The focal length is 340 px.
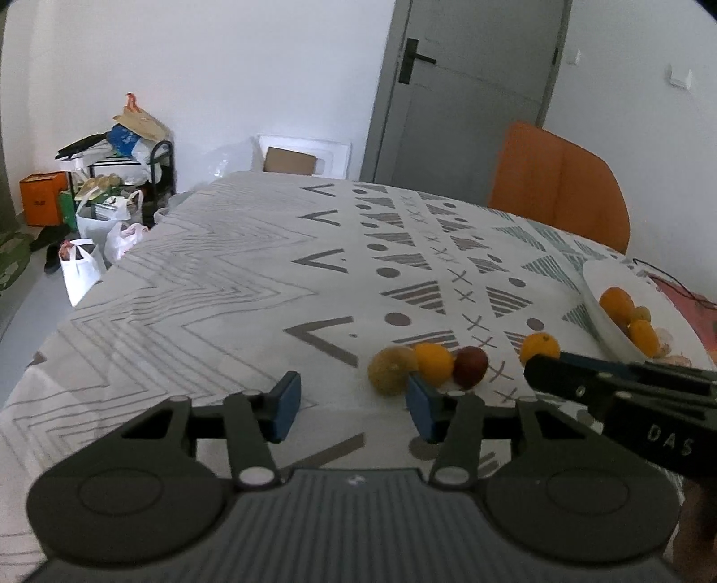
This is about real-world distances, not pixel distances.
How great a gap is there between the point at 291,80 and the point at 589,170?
1.29 meters

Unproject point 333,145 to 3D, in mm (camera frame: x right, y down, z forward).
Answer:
(-111, -741, 1481)

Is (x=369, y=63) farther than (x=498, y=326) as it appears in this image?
Yes

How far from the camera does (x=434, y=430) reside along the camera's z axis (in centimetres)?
9.9

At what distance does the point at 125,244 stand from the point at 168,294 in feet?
4.15

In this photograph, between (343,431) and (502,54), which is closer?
(343,431)

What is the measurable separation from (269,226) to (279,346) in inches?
6.11

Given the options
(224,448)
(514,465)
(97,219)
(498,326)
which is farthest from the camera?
(97,219)

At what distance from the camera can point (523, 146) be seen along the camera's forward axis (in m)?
0.62

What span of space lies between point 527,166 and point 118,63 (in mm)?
1938

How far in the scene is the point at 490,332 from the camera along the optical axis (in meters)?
0.24

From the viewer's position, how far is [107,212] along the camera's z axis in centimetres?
115.7

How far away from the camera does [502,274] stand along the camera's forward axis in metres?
0.29

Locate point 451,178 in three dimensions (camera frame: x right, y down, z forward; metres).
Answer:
(0.491, -0.627, 1.594)

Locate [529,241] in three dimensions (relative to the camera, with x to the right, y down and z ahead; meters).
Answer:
(0.226, -0.076, 0.388)

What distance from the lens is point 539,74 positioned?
122.0 cm

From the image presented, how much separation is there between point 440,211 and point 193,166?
5.161 ft

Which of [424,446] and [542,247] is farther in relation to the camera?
[542,247]

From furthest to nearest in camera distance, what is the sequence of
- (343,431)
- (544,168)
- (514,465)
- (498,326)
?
(544,168)
(498,326)
(343,431)
(514,465)

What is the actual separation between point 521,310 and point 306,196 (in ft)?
0.86

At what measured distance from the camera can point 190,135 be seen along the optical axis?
1.40m

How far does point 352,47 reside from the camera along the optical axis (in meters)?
1.20

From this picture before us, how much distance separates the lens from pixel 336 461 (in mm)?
141
